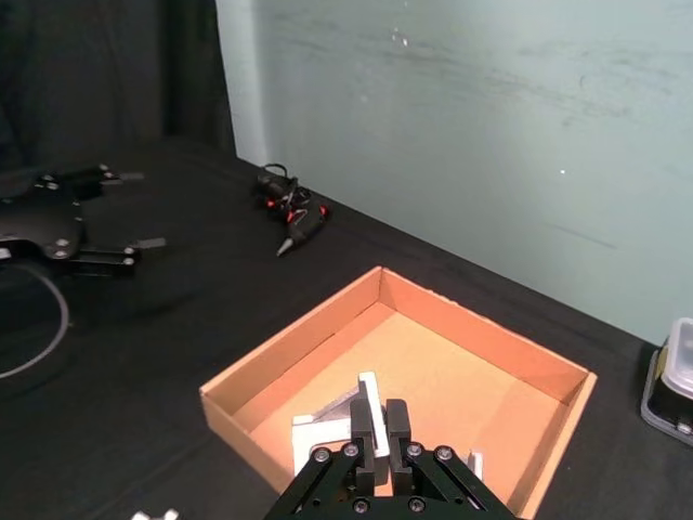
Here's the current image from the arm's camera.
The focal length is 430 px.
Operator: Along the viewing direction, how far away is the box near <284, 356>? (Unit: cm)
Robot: Roughly 33.7 centimeters.
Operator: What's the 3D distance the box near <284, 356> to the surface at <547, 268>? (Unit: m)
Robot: Roughly 0.563 meters.
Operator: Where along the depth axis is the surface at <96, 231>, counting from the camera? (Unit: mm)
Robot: Roughly 515 millimeters.
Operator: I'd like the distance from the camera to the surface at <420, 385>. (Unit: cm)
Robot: Roughly 34.1 centimeters.
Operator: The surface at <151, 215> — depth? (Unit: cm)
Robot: Roughly 55.2 centimeters.
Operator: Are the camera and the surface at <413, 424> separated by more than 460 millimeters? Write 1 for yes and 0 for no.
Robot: 0
